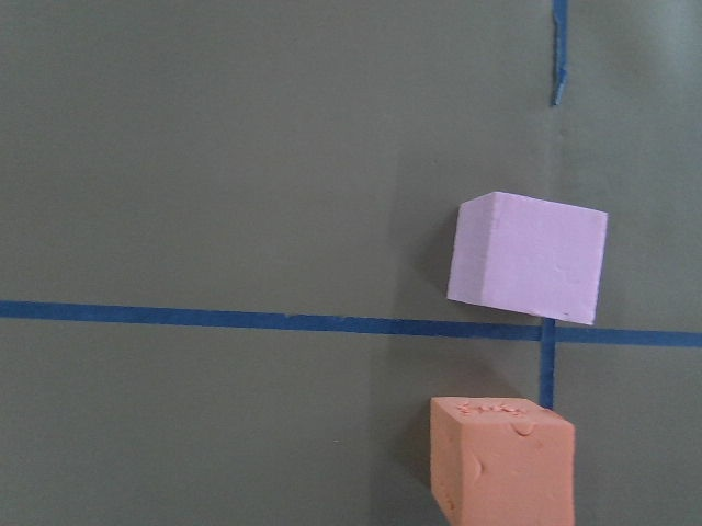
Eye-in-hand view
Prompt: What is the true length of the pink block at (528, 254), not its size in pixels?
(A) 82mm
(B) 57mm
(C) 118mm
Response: A

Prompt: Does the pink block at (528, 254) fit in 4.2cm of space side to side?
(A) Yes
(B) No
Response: B

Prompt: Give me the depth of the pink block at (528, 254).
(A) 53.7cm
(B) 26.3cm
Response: B

